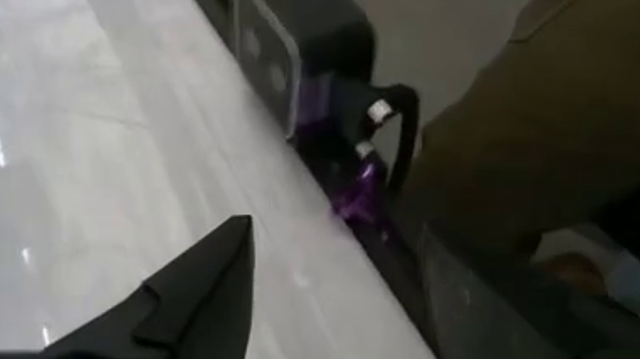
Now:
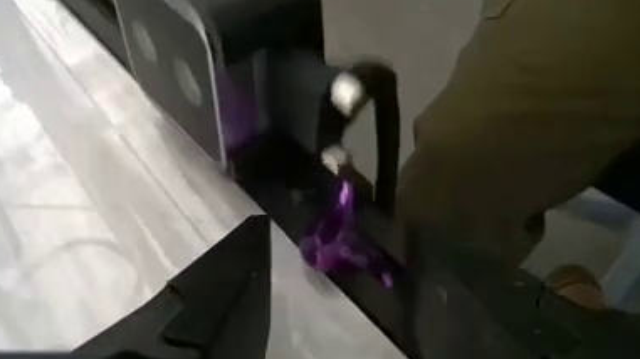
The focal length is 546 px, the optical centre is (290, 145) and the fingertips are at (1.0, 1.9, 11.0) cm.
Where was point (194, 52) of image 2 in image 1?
[285, 63]
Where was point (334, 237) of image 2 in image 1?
[355, 199]
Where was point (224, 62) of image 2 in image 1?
[305, 75]
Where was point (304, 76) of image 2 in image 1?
[354, 94]
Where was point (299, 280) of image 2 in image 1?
[321, 222]
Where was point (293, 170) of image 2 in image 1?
[336, 149]
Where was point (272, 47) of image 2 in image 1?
[337, 71]
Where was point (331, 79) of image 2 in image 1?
[371, 102]
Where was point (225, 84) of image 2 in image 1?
[303, 88]
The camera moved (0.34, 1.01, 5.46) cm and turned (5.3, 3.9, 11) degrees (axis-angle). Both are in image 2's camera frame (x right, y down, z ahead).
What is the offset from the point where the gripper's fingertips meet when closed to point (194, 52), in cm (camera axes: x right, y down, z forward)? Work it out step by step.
Same point in image 1: (285, 63)
Lens distortion: small
Without the rotation = (285, 63) rotated by (-5.3, -3.9, -11) degrees = (237, 120)
Shift in y = 120 - 52 = 68 px
Pixels from centre = 120 - 145 = -25 px
Depth = (focal length * move down - pixels from centre * move ahead) / shift = (546 * 1.01 - (-25) * 5.46) / 68 = (551.46 - (-136.5)) / 68 = 687.96 / 68 = 10.1 cm
Right of the camera = (x - centre x) * depth / focal length = (194 - 290) * 10.1 / 546 = -1.8 cm
Down from the camera = (y - centre y) * depth / focal length = (52 - 145) * 10.1 / 546 = -1.7 cm
From the fingertips = (right, down, depth) - fingertips = (-1.8, -1.7, 10.1) - (1.0, 1.9, 11.0) = (-2.8, -3.6, -0.9) cm
If I closed now, would that point be between the fingertips? no
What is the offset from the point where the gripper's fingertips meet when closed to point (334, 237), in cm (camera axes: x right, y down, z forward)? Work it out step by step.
Same point in image 1: (355, 199)
Lens distortion: small
Without the rotation = (355, 199) rotated by (-5.3, -3.9, -11) degrees = (332, 240)
Shift in y = 240 - 237 = 3 px, too small to triangulate
Depth: about 11.5 cm
Right of the camera = (x - centre x) * depth / focal length = (334 - 290) * 11.5 / 546 = 0.9 cm
Down from the camera = (y - centre y) * depth / focal length = (237 - 145) * 11.5 / 546 = 1.9 cm
From the fingertips = (right, down, depth) - fingertips = (0.9, 1.9, 11.5) - (1.0, 1.9, 11.0) = (-0.1, 0.0, 0.5) cm
If I closed now, would that point be between the fingertips? maybe
